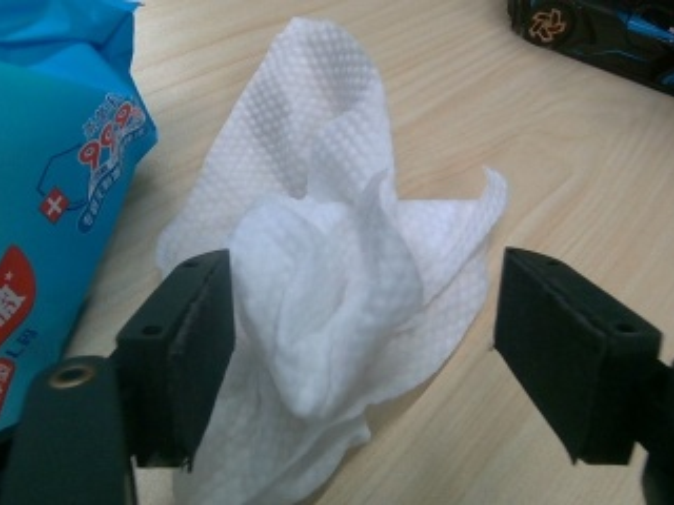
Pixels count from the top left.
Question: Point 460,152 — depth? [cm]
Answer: 18.7 centimetres

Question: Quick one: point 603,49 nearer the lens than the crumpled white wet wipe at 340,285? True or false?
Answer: false

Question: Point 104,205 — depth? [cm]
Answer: 12.1 centimetres

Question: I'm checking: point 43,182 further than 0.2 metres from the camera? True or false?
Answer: false

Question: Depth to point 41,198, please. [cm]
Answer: 9.8 centimetres

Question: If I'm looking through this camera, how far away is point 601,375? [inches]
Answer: 2.6 inches

